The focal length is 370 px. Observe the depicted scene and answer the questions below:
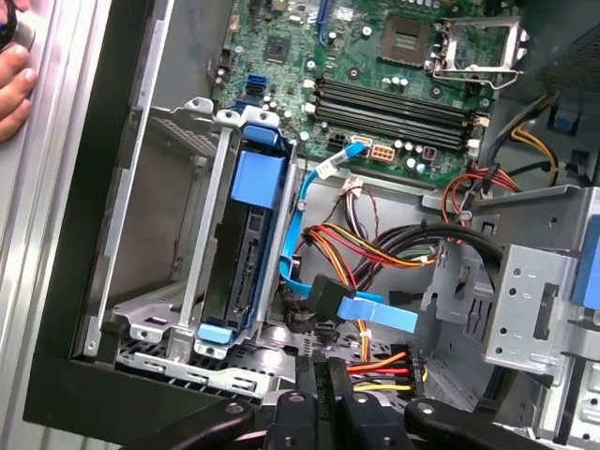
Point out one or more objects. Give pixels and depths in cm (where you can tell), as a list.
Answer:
- disk (248, 248): 19.7 cm
- grey metal drive cage (178, 319)

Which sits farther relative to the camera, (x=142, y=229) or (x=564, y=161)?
(x=564, y=161)

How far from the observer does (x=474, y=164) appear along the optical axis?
0.316 metres

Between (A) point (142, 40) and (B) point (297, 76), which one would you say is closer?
(A) point (142, 40)

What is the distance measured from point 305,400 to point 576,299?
150 mm

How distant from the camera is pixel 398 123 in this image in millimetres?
324

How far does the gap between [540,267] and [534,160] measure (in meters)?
0.198

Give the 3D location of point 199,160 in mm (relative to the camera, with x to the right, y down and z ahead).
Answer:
(-94, -65, 345)

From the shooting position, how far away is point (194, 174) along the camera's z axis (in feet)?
1.137

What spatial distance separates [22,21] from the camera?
35.5cm

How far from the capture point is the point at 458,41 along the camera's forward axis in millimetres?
326

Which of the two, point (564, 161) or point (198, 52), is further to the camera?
point (564, 161)

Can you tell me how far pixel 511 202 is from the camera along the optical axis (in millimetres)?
248

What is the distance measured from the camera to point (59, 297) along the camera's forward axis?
0.585 feet

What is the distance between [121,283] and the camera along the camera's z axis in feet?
0.771

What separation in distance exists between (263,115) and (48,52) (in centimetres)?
30.2

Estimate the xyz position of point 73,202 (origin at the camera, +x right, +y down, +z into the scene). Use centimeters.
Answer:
(-11.0, -1.4, 17.8)

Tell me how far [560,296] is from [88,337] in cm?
23.6
